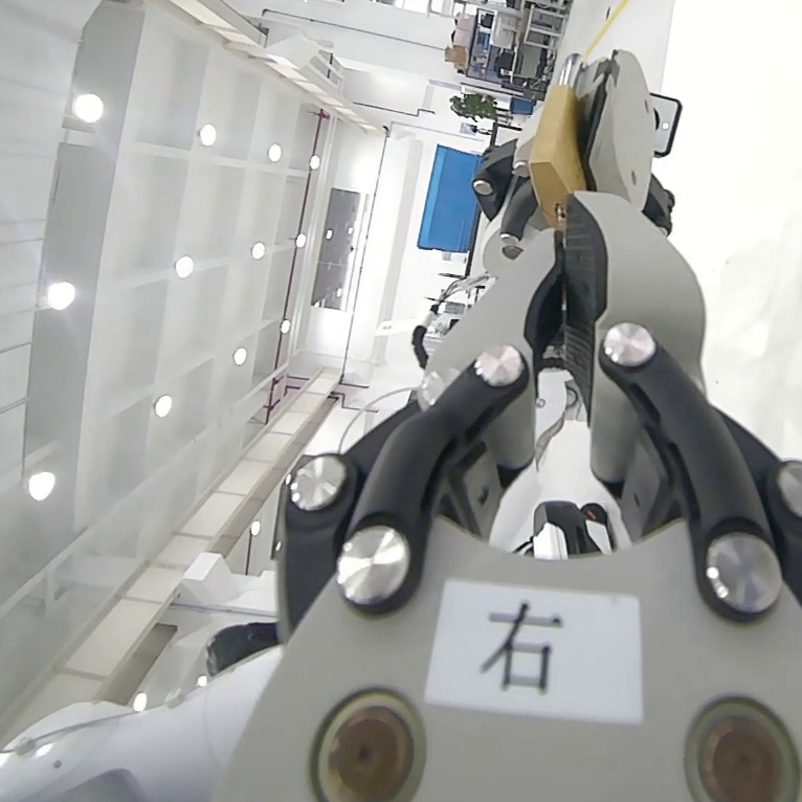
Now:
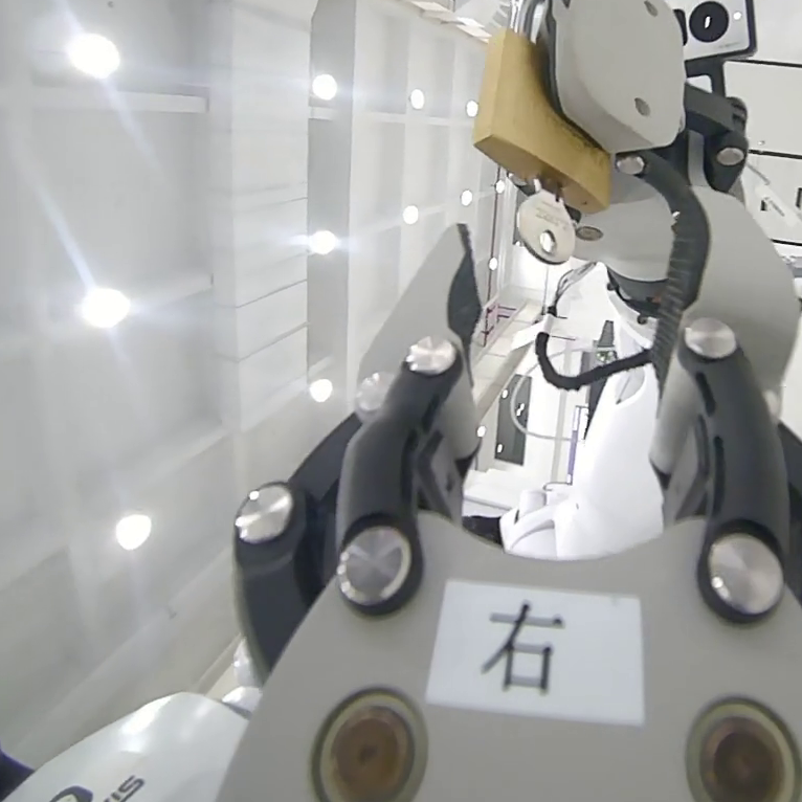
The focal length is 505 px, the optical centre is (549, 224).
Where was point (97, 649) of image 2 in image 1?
out of view
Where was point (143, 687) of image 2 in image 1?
out of view
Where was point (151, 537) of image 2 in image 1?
out of view
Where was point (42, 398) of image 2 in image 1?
out of view
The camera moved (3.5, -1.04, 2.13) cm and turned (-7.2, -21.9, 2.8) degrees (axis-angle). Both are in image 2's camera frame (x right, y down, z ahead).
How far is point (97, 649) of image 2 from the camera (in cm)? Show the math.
Same point in image 1: out of view, so can't triangulate
Depth by eye ≈ 295.0 cm
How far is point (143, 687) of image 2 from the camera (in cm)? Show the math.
Same point in image 1: out of view, so can't triangulate
Depth by eye ≈ 311.7 cm
